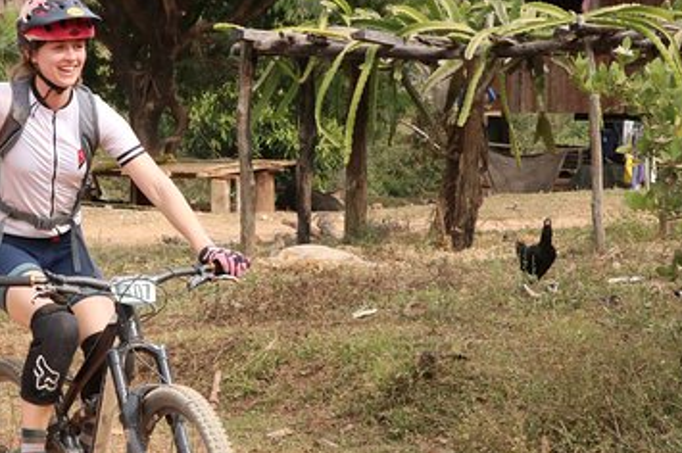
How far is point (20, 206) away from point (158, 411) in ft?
2.87

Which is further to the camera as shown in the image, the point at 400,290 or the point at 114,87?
the point at 114,87

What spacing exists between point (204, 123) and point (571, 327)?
1741cm

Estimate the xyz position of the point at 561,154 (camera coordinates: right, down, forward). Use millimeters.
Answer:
(2918, -951, 23558)

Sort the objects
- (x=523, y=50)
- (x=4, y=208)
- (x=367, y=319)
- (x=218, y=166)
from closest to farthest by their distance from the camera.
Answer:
(x=4, y=208) < (x=367, y=319) < (x=523, y=50) < (x=218, y=166)

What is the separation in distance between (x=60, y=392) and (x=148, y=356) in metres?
0.42

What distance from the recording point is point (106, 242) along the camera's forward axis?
611 inches

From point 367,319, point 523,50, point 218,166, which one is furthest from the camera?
point 218,166

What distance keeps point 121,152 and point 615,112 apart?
61.5ft

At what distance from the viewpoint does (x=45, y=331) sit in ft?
16.6

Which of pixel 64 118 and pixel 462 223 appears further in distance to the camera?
pixel 462 223

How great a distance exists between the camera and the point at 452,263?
11.5 m

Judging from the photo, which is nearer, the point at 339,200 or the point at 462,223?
the point at 462,223

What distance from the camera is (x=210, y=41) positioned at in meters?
23.0

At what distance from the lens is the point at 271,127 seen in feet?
77.7

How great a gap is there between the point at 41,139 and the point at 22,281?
524mm

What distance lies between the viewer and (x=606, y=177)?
75.3 ft

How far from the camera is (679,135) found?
711 cm

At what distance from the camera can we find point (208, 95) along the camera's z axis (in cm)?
2518

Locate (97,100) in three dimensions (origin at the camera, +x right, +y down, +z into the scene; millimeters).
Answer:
(-750, -387, 5424)

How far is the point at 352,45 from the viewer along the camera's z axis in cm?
1216

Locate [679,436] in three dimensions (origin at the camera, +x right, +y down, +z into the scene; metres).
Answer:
(1.27, 0.79, 6.69)

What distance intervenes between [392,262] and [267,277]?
1616mm
